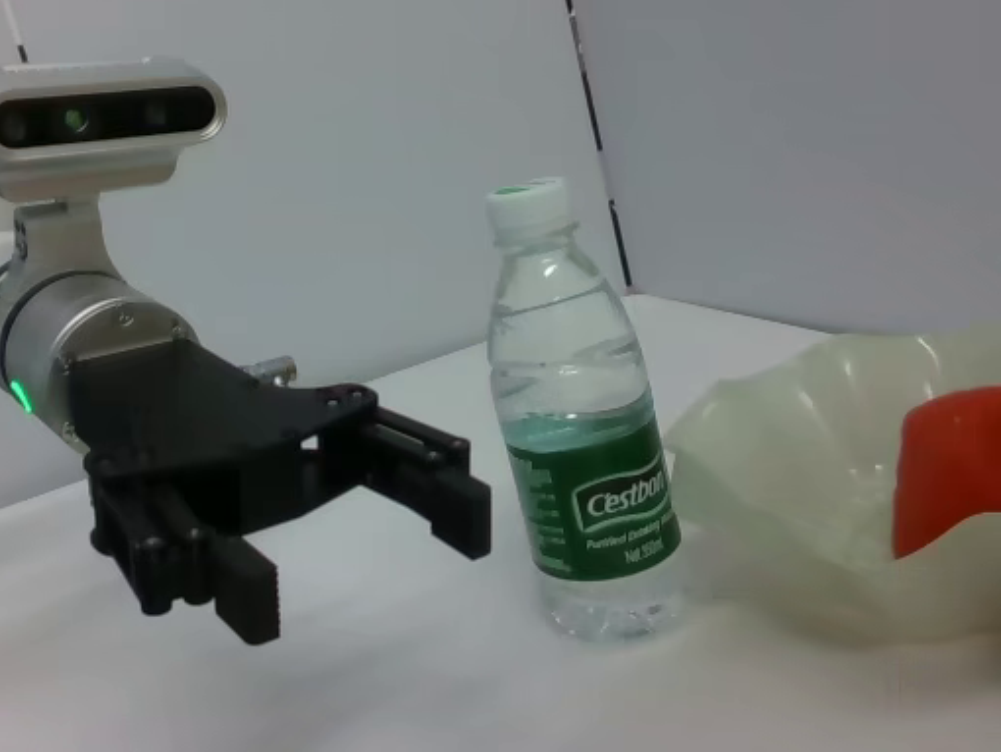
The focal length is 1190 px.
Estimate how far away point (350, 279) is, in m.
0.90
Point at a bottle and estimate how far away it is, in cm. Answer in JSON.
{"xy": [589, 460], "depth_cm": 44.1}
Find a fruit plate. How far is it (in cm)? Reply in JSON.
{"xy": [786, 480], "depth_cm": 51.6}
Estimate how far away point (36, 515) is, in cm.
78.2
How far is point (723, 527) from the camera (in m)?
0.44
